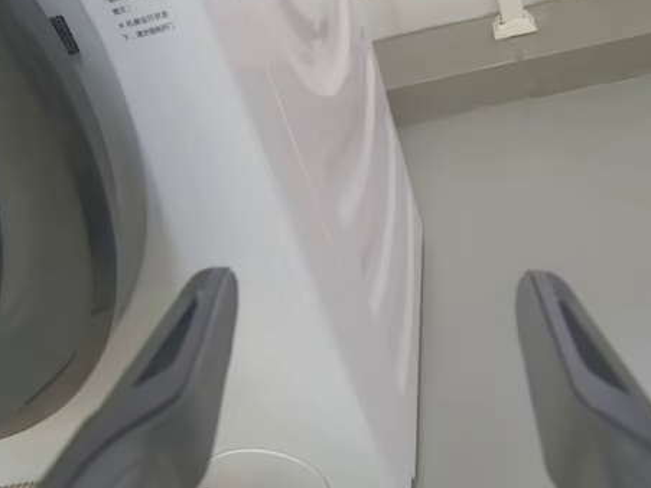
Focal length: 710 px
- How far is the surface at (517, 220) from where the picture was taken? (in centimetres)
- The camera is 94.3 centimetres from the surface at (517, 220).
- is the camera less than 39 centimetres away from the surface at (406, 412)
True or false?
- false
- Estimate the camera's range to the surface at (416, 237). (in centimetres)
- 90.1 centimetres.
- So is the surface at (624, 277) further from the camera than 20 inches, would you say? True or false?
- true
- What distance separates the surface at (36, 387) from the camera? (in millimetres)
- Roughly 472 millimetres.
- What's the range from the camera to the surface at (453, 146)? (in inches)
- About 45.4 inches.
